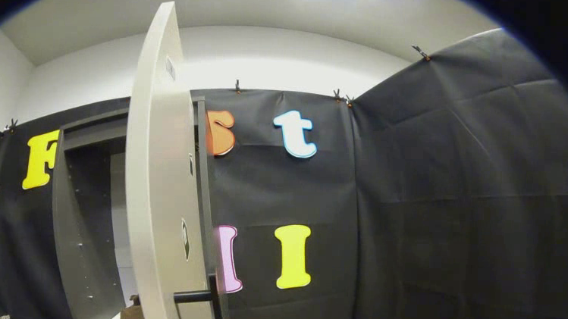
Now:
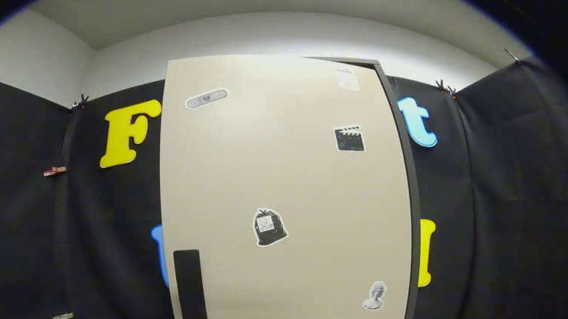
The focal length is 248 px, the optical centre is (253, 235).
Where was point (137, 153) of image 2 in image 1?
[50, 176]
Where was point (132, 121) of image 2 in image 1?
[47, 147]
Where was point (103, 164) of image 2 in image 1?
[25, 185]
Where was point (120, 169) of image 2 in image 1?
[38, 190]
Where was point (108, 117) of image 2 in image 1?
[30, 142]
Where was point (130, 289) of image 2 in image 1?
[49, 292]
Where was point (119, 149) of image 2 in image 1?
[37, 173]
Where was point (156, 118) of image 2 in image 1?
[61, 145]
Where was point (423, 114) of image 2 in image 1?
[306, 125]
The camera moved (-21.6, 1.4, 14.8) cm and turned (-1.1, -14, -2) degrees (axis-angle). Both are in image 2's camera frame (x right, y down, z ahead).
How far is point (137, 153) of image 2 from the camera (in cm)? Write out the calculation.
Match in image 1: (50, 176)
Lens distortion: too large to triangulate
Depth by eye ≈ 76.3 cm
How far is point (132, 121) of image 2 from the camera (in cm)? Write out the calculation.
Match in image 1: (47, 147)
Lens distortion: too large to triangulate
Depth by eye ≈ 75.8 cm
